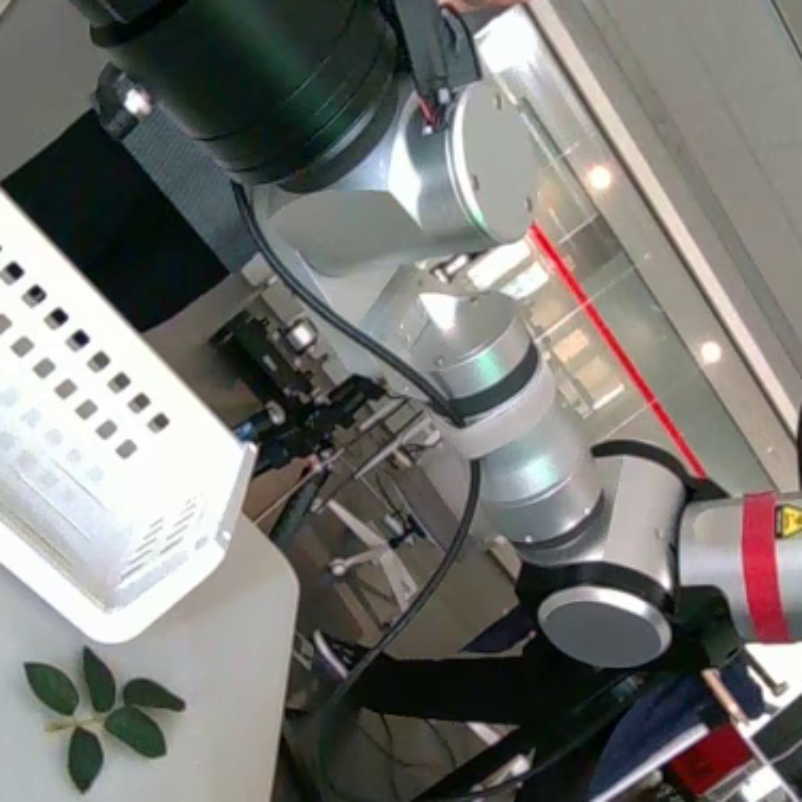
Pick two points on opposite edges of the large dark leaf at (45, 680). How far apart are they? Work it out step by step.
True span ≈ 4.2 cm
Edge pixels: (29, 664), (75, 709)
Apparent span = √((75 - 29)² + (709 - 664)²) = 64 px
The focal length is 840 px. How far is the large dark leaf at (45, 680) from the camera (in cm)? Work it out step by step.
Distance = focal length · true span / apparent span = 840 · 4.2 / 64 = 55.1 cm
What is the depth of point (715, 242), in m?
5.062
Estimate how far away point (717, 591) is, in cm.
47.5
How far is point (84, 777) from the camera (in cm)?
52.3
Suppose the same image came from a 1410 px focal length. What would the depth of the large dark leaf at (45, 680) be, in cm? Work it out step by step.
Distance = focal length · true span / apparent span = 1410 · 4.2 / 64 = 92.5 cm
